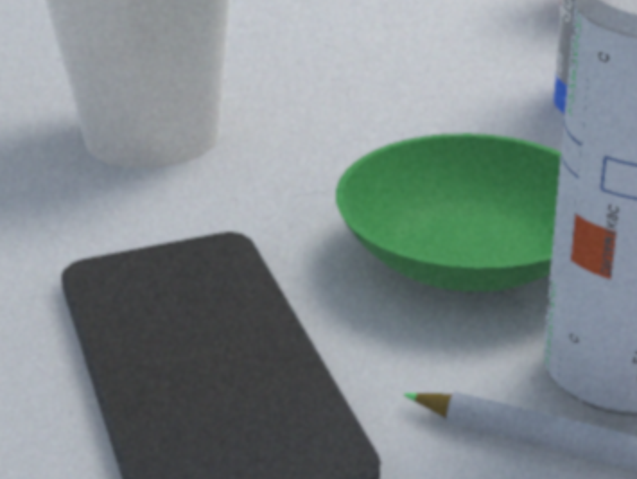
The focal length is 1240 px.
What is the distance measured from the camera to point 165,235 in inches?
19.55

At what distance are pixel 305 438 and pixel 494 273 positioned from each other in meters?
0.094

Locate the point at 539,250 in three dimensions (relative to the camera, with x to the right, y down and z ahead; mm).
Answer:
(85, 4, 474)

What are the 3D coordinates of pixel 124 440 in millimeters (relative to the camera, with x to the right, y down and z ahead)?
(-59, 61, 378)

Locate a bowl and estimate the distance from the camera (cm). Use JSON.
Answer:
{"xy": [456, 209], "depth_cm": 50.1}

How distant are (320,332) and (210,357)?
44 mm

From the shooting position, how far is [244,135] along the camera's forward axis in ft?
1.876

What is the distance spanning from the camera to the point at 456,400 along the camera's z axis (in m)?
0.388

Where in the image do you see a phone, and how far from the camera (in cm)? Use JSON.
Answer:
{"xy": [212, 390], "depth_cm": 39.8}

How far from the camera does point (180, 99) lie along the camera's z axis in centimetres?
52.9

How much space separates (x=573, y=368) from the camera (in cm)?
39.2

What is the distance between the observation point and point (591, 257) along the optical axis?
36.8 cm

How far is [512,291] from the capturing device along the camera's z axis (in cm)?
45.7

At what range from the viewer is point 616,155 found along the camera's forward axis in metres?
0.347
